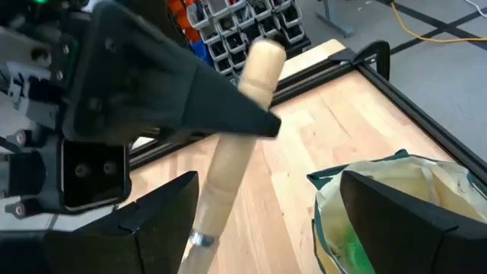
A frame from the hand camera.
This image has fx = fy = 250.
Measured at the fingertips, my distance to the bag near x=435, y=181 is 27 cm.
The sideways and vertical offset from the gripper's axis to the wooden tool handle near x=259, y=78 is 0 cm to the left and 4 cm up.
The depth of the wooden tool handle near x=259, y=78 is 11 cm.
